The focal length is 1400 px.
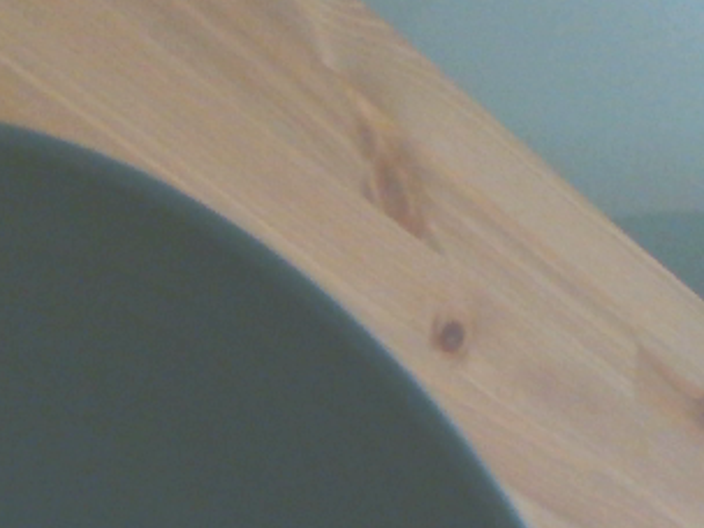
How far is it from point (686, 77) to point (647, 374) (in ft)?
1.220

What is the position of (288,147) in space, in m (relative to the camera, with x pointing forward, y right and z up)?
(0.524, -0.024, 0.043)

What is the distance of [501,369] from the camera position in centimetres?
57.8

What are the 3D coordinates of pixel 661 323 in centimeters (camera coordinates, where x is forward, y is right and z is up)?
(68.2, 15.1, -2.9)

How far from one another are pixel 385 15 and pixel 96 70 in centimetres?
52.1

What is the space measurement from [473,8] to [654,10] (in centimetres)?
11.8

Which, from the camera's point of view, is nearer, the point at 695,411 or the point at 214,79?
the point at 214,79

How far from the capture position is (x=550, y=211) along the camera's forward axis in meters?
0.640

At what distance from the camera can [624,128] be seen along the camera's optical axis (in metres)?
1.020

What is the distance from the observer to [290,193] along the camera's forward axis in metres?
0.517

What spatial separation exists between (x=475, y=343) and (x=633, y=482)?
11.3 cm

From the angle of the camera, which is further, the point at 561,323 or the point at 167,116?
the point at 561,323

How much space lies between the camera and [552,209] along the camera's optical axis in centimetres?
64.2

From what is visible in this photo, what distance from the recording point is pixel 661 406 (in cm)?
66.0

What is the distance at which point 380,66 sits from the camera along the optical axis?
58.1cm

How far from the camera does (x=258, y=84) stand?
523 mm

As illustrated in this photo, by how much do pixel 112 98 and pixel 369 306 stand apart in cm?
12.6

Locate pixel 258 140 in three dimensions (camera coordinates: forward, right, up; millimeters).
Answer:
(513, -34, 45)

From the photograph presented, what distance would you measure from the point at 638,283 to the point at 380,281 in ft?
0.616

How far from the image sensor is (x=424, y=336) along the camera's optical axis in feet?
1.797
